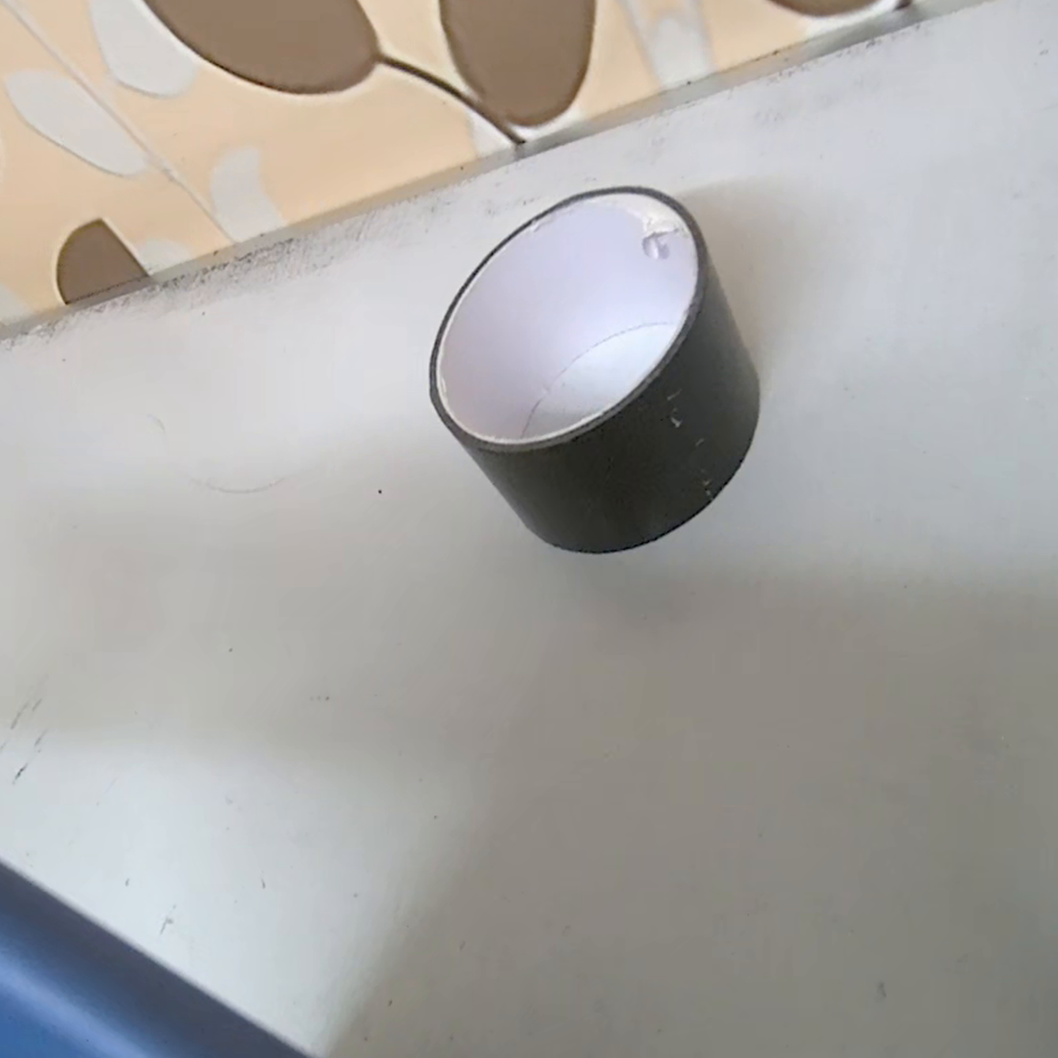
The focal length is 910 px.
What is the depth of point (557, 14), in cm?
36.6
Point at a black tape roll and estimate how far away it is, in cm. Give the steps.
Pixel: (575, 337)
Endpoints: (505, 240), (711, 500)
Size in the image = sqrt((711 - 505)^2 + (500 - 240)^2) = 332 px
Real size ≈ 9.8 cm
Depth = focal length * real size / size in the image = 910 * 9.8 / 332 = 26.9 cm
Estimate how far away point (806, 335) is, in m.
0.266
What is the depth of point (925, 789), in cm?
19.8
